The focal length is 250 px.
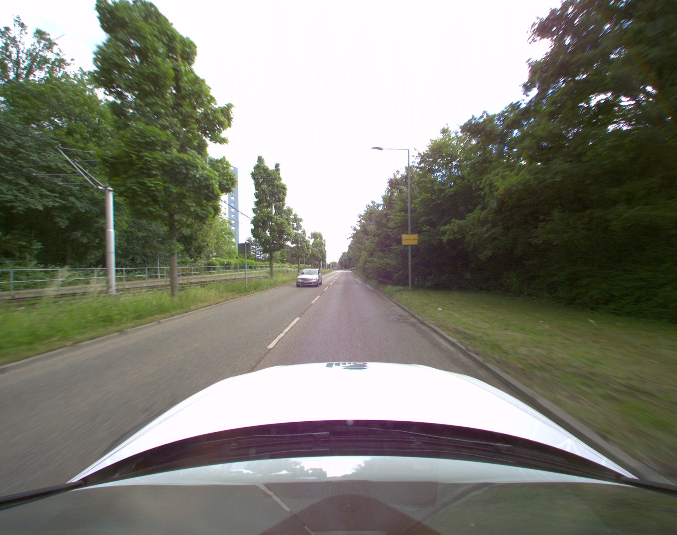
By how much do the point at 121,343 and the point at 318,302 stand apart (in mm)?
6788

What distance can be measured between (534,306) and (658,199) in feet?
13.0

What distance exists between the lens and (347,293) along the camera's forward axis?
15062 mm

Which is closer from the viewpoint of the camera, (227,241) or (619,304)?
(619,304)

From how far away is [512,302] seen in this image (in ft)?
30.6

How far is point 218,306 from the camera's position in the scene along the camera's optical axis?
9.98 meters

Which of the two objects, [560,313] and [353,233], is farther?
[353,233]

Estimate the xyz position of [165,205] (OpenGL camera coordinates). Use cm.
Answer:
(-638, 216, -911)

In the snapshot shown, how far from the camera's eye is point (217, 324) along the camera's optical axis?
22.6ft

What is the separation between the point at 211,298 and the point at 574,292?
13.4 meters

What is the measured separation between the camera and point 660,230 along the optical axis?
6.43 meters

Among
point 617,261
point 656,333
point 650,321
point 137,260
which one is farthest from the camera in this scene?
point 137,260

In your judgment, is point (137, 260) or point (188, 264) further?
point (188, 264)

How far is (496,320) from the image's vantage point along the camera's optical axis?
19.9 ft

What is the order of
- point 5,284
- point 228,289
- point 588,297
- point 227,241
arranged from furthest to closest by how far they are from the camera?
point 227,241, point 5,284, point 228,289, point 588,297

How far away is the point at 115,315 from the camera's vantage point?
245 inches

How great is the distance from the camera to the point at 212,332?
235 inches

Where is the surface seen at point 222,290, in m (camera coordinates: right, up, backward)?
(-5.51, -1.07, -11.50)

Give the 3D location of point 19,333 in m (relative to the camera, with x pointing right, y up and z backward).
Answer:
(-5.78, -1.20, -4.53)

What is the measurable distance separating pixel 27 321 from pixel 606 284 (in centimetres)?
1403

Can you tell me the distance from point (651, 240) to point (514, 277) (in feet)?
15.4

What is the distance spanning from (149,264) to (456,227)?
2862 centimetres

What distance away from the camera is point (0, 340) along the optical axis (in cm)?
426
